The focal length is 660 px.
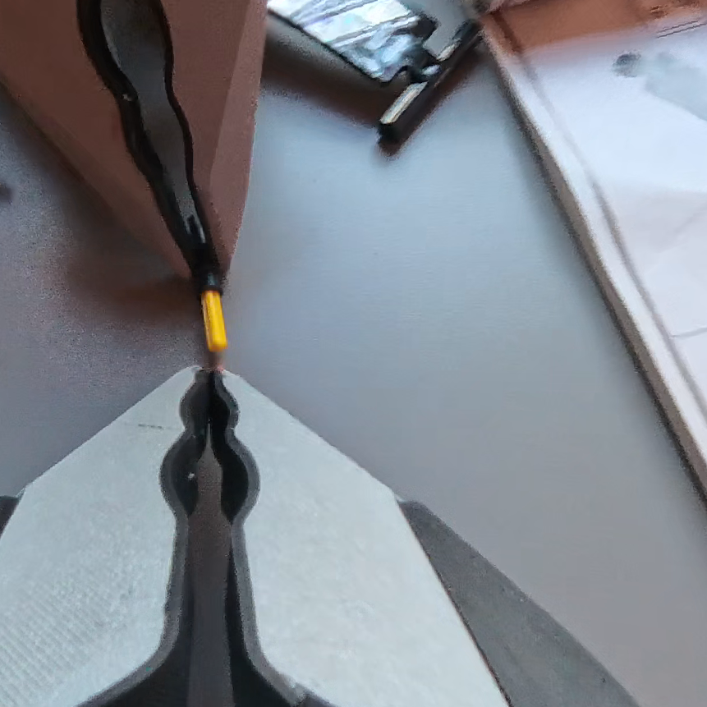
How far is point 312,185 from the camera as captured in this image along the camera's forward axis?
187mm

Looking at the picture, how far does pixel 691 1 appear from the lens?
0.212 meters

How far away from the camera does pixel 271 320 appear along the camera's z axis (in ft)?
0.556

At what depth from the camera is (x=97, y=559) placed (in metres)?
0.077

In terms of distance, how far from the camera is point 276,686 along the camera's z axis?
0.066m
